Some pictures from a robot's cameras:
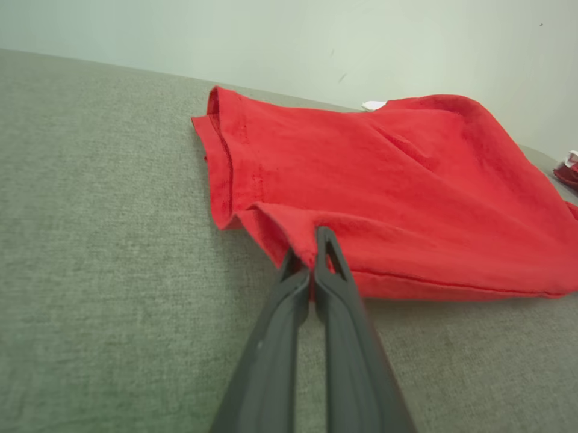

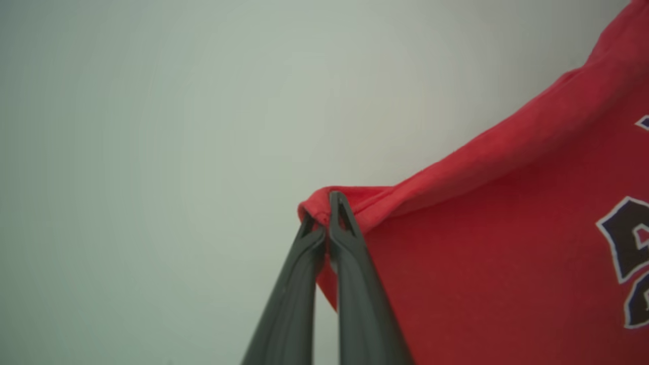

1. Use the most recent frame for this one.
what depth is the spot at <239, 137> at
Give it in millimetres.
Around 424 millimetres
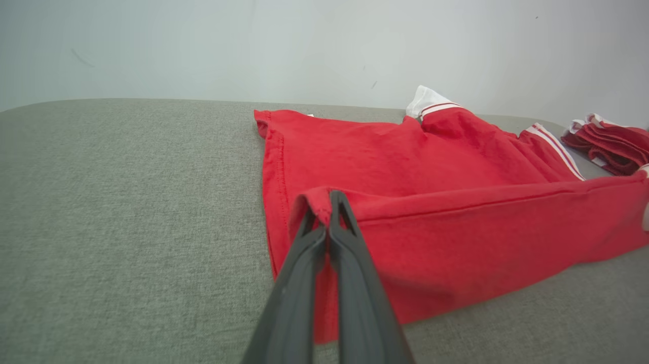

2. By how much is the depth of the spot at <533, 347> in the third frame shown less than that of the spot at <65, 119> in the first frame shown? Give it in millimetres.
51 millimetres
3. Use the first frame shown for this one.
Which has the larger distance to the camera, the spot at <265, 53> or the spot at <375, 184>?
The spot at <265, 53>
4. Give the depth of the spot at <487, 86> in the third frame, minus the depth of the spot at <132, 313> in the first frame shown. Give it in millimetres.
505 millimetres
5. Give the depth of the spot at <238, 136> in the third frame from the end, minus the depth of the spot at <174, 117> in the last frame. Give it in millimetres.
-76 millimetres
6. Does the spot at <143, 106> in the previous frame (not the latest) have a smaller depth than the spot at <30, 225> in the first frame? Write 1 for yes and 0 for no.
0
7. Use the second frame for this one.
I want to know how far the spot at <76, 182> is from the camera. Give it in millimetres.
Around 401 millimetres
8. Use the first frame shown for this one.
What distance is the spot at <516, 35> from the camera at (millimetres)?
Around 534 millimetres
